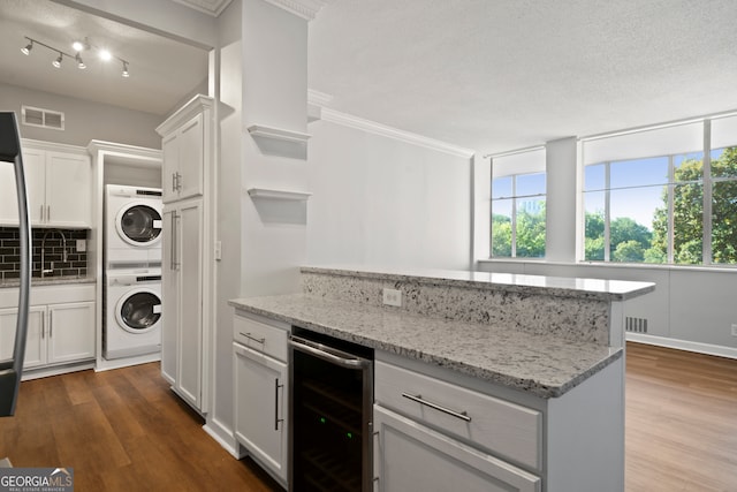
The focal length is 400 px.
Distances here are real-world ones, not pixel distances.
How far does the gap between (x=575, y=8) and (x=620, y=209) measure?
12.2 ft

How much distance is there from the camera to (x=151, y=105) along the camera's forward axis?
4.34 metres

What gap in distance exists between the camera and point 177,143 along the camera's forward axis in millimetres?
2961

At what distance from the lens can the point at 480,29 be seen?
293 centimetres

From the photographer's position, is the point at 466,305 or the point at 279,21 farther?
the point at 279,21

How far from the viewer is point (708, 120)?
4.76 metres

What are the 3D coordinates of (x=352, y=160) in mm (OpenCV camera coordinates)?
(-200, -1095, 5105)

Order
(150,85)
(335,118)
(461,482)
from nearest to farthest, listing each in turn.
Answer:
(461,482) → (150,85) → (335,118)

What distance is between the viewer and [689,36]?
2.99 metres

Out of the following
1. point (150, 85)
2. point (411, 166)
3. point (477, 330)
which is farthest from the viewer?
point (411, 166)

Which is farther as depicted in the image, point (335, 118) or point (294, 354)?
point (335, 118)

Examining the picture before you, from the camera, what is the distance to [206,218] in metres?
2.63

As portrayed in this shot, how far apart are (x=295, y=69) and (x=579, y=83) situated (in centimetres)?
286

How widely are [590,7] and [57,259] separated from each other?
17.0 ft

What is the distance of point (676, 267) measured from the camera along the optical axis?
476 cm

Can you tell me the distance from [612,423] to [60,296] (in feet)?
14.1

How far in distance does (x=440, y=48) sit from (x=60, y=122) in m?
3.82

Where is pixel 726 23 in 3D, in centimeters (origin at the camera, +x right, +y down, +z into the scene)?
(254, -158, 283)

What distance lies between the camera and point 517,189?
22.5 feet

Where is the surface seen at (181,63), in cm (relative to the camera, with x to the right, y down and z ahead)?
(-159, -155, 338)

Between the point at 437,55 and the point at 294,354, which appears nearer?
the point at 294,354

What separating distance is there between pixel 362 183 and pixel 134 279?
2.82 meters

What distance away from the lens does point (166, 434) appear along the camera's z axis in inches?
100
